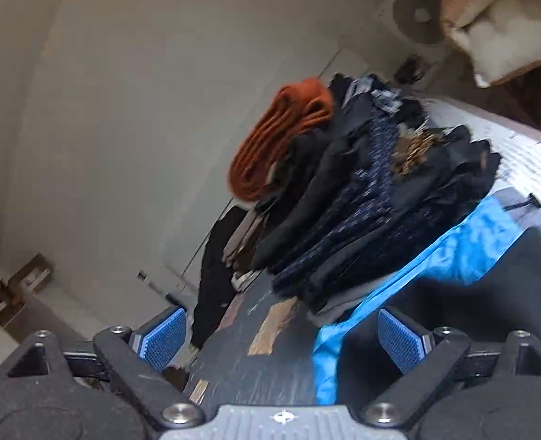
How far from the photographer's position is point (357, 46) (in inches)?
57.37

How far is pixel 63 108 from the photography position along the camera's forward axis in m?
1.791

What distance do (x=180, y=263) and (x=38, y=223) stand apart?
117.8 cm

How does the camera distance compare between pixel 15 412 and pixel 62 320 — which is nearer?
pixel 15 412

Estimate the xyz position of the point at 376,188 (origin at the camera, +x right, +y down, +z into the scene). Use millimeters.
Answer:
(111, -34, 356)

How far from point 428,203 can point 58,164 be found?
2248 millimetres

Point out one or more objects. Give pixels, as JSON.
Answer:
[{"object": "orange knit", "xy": [281, 134]}]

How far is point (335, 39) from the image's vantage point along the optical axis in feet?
4.790

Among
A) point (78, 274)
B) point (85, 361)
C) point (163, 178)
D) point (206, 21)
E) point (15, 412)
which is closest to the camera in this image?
point (15, 412)

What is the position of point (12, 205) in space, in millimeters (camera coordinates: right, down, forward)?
(-1958, -127, 2121)

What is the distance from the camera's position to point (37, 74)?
67.96 inches

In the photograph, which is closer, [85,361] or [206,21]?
[85,361]

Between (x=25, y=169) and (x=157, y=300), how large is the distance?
1.330 metres

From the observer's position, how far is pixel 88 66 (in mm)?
1673

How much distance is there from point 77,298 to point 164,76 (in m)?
1.807

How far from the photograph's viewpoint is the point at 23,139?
6.236ft

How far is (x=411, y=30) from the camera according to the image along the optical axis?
1154 mm

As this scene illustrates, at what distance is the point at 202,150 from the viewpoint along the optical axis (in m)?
1.760
